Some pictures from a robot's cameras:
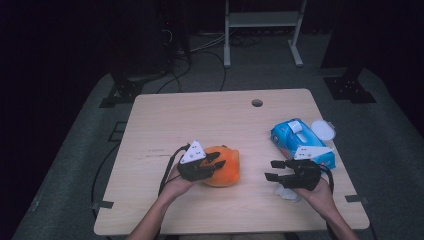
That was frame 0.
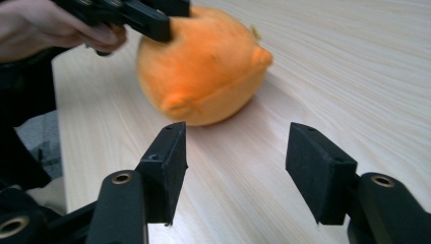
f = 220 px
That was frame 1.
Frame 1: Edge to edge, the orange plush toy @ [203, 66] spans 4 inches.
